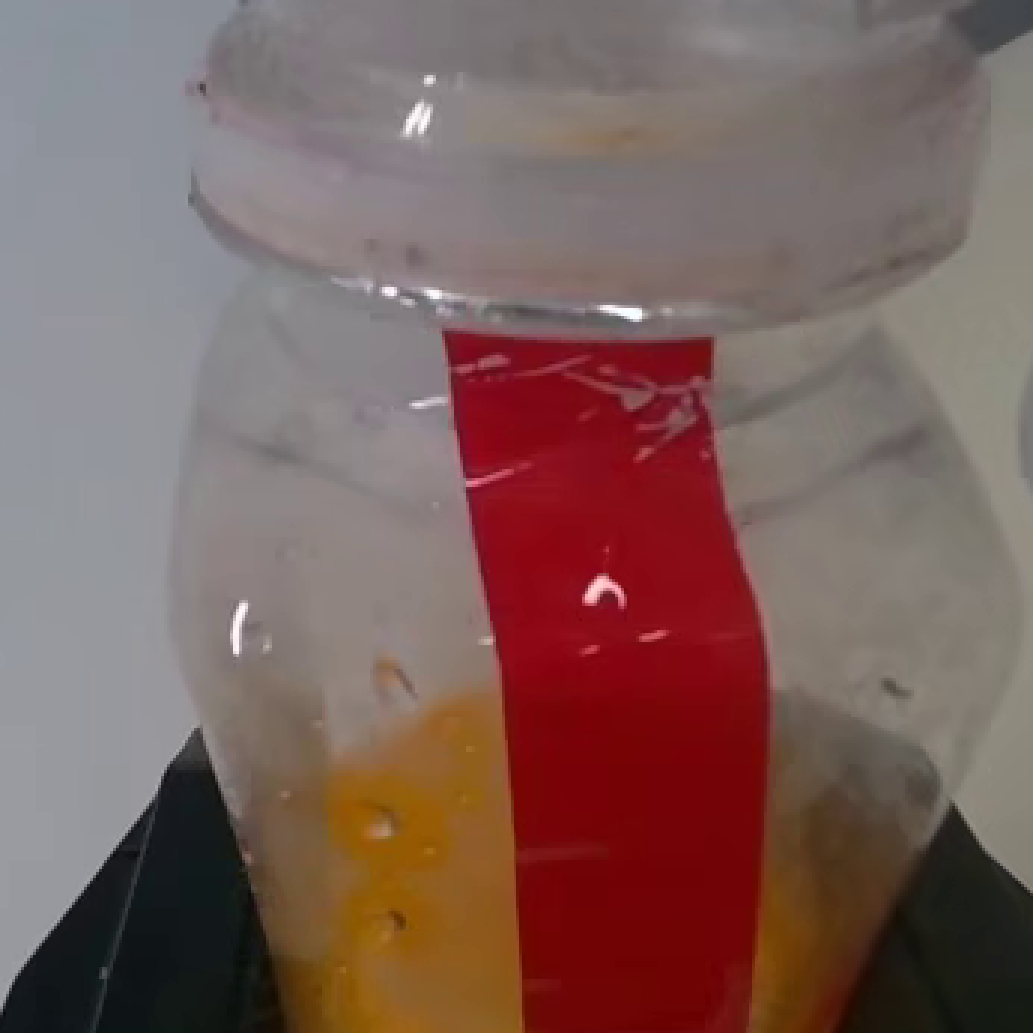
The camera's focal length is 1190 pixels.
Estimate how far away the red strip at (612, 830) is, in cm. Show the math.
Physical size ~ 1.3 cm
Edge pixels: (514, 838), (762, 820)
Apparent size = sqrt((762 - 514)**2 + (838 - 820)**2) = 249 px
Depth = focal length * physical size / apparent size = 1190 * 1.3 / 249 = 6.2 cm
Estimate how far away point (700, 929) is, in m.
0.063
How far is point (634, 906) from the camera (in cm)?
6.3
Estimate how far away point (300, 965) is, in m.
0.067
